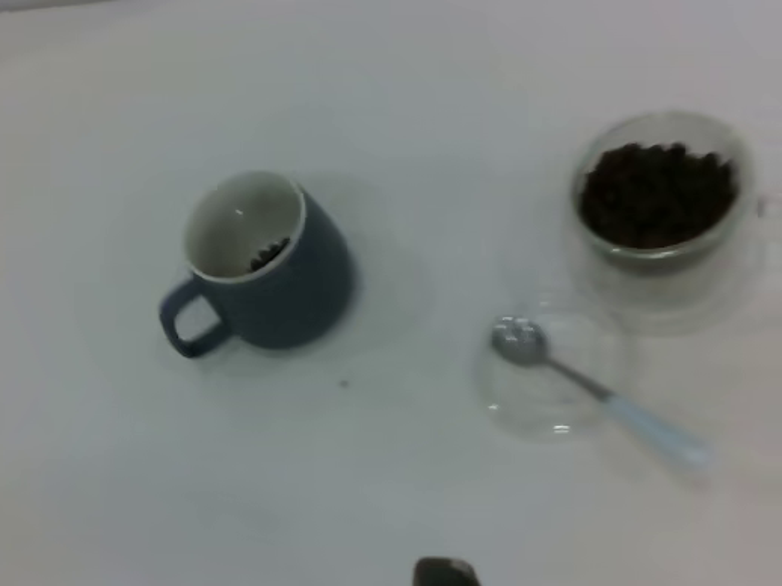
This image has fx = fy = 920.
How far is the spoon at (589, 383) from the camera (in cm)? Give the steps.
Real size ~ 13.4 cm
Endpoints: (494, 325), (710, 457)
Apparent size = sqrt((710 - 494)**2 + (457 - 325)**2) = 253 px
Distance = focal length * real size / apparent size = 920 * 13.4 / 253 = 48.7 cm
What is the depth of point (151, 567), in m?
0.546
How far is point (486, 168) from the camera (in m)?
0.580
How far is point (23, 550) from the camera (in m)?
0.581
